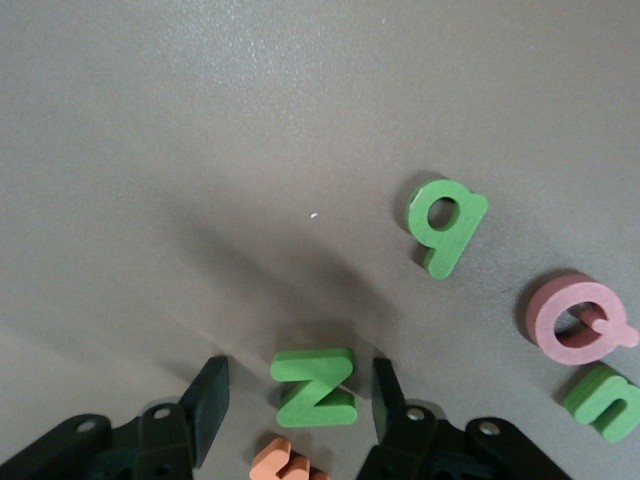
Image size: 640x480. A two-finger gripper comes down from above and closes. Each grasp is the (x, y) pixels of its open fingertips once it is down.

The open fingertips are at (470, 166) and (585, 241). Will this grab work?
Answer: No

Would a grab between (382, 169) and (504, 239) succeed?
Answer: Yes

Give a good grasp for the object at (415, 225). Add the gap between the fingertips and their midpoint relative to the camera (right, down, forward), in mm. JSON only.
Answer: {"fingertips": [[375, 195], [490, 252]], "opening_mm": 47, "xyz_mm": [39, -7, 137]}

